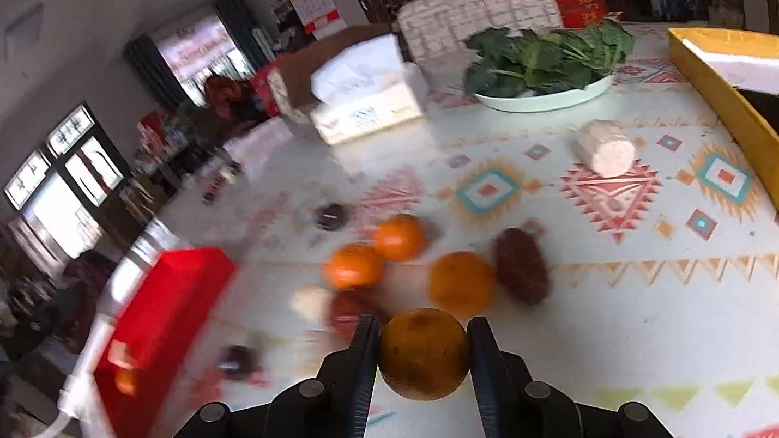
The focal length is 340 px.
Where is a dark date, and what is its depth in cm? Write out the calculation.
Pixel: (521, 265)
Endpoints: (495, 271), (547, 262)
Size in the image = sqrt((547 - 495)**2 + (271 - 262)**2) = 53 px
Actual size ~ 2.7 cm
Depth = focal length * actual size / size in the image = 340 * 2.7 / 53 = 17.3 cm
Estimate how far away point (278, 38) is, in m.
2.52
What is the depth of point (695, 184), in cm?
16.7
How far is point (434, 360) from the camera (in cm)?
10.1
